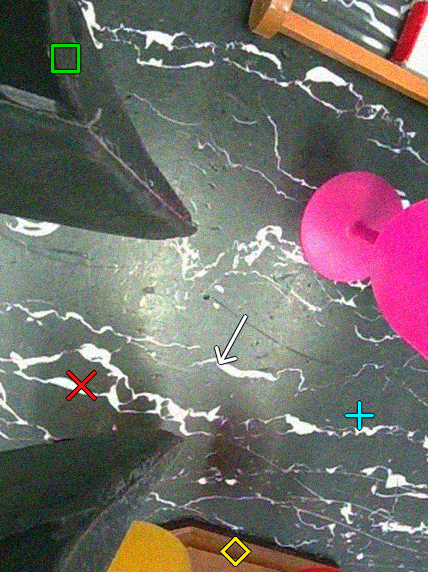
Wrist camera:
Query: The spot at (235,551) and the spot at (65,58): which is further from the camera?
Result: spot at (235,551)
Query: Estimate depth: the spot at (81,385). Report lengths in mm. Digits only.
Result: 371
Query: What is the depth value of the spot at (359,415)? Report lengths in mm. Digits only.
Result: 420
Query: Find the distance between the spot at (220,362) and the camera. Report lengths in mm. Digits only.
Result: 385
